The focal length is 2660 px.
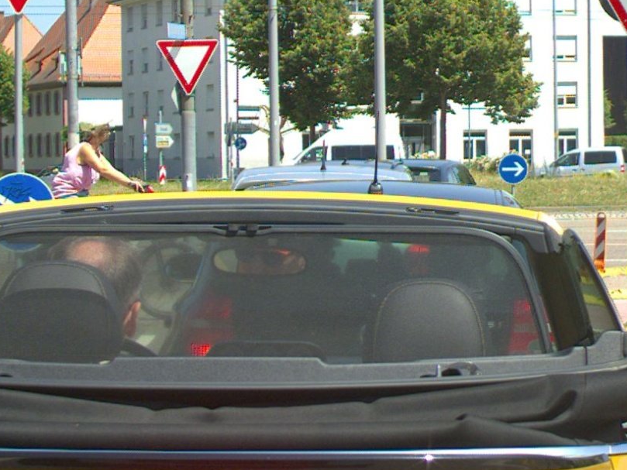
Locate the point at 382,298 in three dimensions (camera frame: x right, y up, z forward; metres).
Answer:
(0.12, -0.11, 4.64)

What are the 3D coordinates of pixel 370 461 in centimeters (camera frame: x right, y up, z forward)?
(8, -31, 372)

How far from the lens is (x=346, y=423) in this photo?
12.4ft

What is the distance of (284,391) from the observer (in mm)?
4651

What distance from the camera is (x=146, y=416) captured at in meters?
3.81

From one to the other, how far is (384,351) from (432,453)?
0.98m

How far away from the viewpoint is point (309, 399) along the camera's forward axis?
3.79 metres

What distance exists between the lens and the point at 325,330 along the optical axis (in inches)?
183

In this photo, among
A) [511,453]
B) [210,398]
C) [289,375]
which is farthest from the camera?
[289,375]

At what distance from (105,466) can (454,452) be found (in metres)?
0.48

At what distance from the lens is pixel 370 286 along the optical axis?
465 cm

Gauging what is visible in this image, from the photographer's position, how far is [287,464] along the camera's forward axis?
364cm

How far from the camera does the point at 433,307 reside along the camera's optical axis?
463cm

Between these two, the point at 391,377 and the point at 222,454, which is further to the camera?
the point at 391,377

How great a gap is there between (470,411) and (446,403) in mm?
128

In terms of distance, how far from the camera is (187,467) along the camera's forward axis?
3624mm

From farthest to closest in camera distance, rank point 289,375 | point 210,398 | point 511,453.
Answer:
1. point 289,375
2. point 210,398
3. point 511,453

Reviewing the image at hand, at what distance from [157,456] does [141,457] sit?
0.05 m

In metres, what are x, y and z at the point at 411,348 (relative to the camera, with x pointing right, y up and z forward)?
(0.17, -0.20, 4.63)

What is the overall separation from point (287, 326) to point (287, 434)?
93 centimetres

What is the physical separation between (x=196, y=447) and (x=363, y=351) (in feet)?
3.30

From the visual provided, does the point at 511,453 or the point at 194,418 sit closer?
the point at 511,453

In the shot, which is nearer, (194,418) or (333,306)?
(194,418)
